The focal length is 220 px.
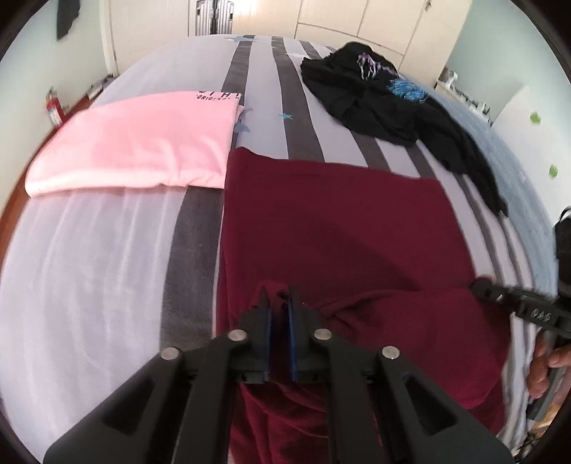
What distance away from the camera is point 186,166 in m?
0.188

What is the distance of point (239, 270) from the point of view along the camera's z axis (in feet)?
0.499

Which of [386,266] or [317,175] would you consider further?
[317,175]

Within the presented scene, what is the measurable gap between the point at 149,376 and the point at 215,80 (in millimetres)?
460

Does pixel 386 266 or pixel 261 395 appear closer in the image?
pixel 261 395

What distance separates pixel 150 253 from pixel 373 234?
0.204 metres

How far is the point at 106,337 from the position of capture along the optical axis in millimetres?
113

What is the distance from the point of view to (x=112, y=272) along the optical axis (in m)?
0.140

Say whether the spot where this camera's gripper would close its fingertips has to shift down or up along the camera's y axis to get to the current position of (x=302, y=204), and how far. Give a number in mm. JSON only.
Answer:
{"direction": "up", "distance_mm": 60}

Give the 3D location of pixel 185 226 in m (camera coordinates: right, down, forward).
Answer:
(-0.082, -0.004, 0.177)

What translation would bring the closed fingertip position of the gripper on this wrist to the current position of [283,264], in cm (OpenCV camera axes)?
(0.3, -1.0, 3.1)

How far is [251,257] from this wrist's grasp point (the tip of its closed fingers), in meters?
0.038

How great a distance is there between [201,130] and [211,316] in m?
0.189

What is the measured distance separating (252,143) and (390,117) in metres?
0.282

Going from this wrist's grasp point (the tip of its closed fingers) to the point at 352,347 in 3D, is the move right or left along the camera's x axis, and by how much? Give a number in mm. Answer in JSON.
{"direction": "right", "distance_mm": 26}

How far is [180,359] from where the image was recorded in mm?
60

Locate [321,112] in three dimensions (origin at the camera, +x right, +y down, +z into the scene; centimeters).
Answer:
(7.3, -20.9, 33.8)

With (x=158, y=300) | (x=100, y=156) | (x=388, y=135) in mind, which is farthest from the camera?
(x=388, y=135)

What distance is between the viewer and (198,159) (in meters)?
0.193

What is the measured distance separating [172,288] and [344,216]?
165mm

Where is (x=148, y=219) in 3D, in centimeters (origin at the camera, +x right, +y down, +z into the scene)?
(-11.9, -1.1, 17.2)

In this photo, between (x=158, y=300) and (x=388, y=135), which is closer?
(x=158, y=300)

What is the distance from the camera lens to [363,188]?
0.235 metres

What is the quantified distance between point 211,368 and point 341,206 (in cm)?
18.7

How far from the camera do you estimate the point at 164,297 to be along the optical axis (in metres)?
0.143

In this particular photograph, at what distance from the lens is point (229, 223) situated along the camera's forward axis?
17.3cm

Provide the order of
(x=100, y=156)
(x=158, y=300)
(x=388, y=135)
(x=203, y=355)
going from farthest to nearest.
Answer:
(x=388, y=135) > (x=100, y=156) > (x=158, y=300) > (x=203, y=355)
